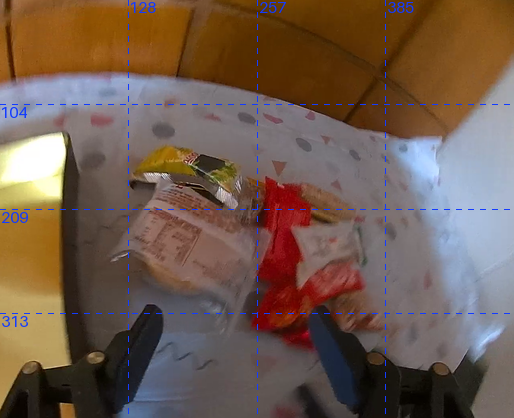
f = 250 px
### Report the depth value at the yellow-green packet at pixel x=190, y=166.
21.9 cm from the camera.

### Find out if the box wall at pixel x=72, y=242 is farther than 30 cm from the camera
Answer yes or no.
No.

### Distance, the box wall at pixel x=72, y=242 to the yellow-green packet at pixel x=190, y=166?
Roughly 12.4 cm in a straight line.

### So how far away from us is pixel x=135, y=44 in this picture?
I'd say 32.6 cm.

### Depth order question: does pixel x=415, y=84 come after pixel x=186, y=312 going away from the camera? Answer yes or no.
Yes.

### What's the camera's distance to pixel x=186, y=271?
Looks like 15.1 cm.

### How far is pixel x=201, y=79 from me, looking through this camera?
About 41.9 cm.

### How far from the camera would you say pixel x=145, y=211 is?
Looks like 16.9 cm.

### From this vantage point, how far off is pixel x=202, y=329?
Around 17.8 cm.

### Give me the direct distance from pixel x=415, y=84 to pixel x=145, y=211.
It comes to 63.1 cm.

